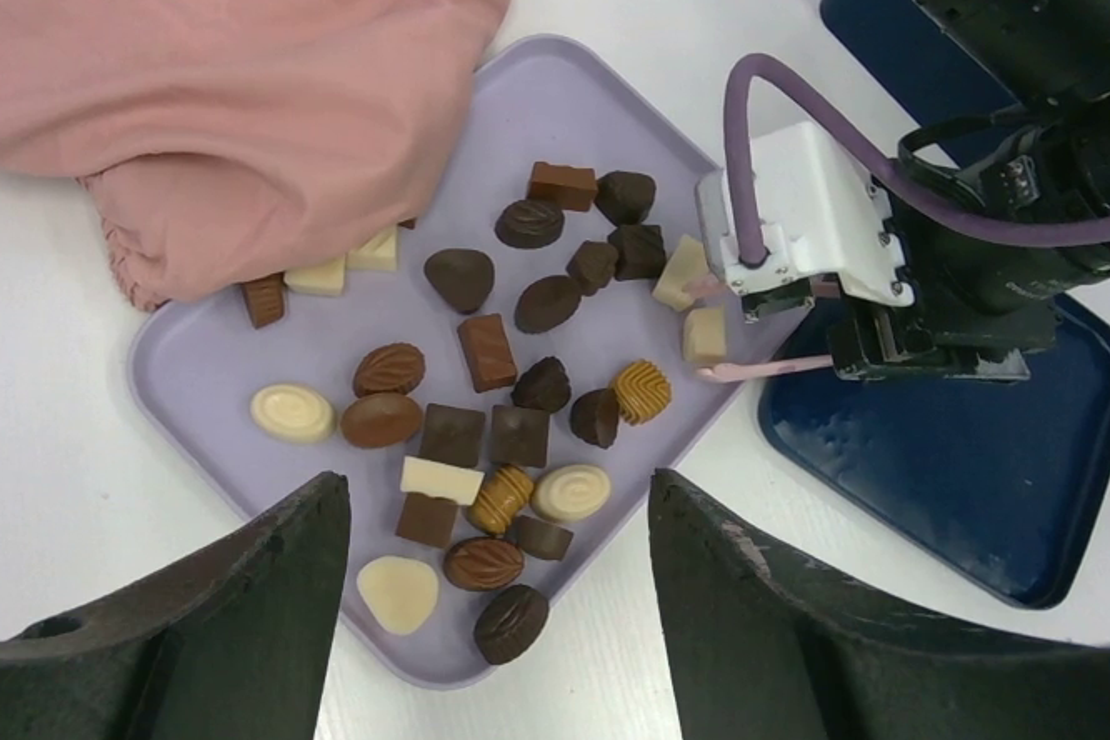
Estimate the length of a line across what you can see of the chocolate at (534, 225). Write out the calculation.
Real span ≈ 3.5 cm
Edges: (497, 225), (564, 225)
Apparent span = 564 - 497 = 67 px
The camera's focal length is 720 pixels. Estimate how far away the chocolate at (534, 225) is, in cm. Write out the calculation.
Distance from the camera = focal length · real span / apparent span = 720 · 3.5 / 67 = 37.6 cm
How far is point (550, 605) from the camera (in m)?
0.322
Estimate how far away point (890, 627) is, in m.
0.070
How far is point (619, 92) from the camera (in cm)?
41.1
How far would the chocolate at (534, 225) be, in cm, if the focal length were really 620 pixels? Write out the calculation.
Distance from the camera = focal length · real span / apparent span = 620 · 3.5 / 67 = 32.4 cm
